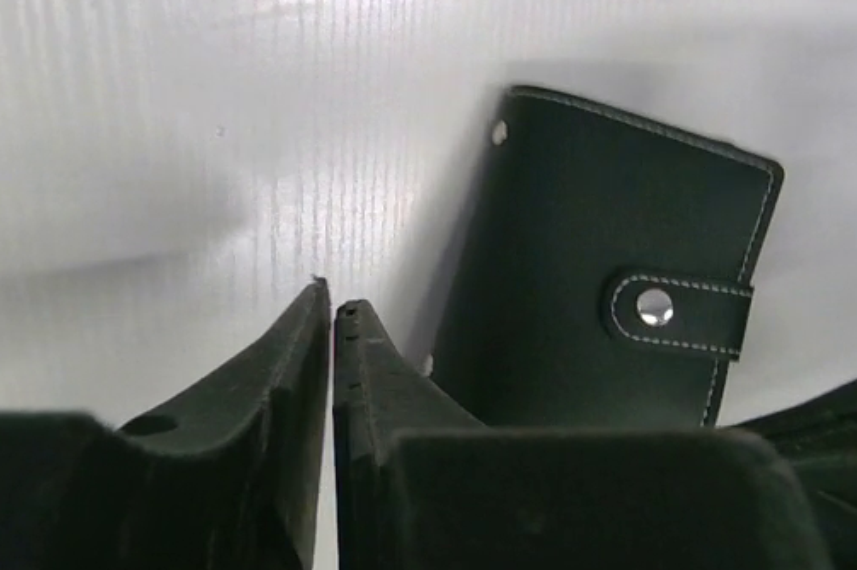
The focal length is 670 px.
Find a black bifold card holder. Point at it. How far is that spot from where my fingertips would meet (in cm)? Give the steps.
Where the fingertips would meet: pixel (328, 313), depth ~ 14.9 cm
Black bifold card holder: pixel (597, 310), depth ~ 18.2 cm
Forward = object depth - fingertip depth = 18.2 - 14.9 = 3.3 cm
Right of the fingertips ~ 7.2 cm
Down from the fingertips ~ 0.3 cm
Distance = sqrt(forward**2 + right**2 + down**2) = sqrt(3.3**2 + 7.2**2 + 0.3**2) = 7.9 cm
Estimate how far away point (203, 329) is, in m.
0.181
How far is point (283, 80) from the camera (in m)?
0.172
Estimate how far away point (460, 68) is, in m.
0.193
